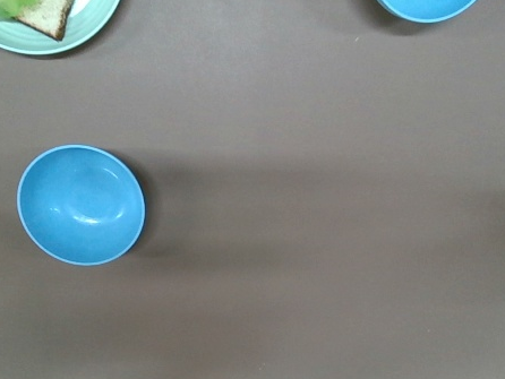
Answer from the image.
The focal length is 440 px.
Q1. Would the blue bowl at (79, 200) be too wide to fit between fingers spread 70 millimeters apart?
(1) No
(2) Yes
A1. (2)

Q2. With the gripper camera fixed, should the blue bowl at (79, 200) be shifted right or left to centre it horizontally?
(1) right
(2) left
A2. (1)

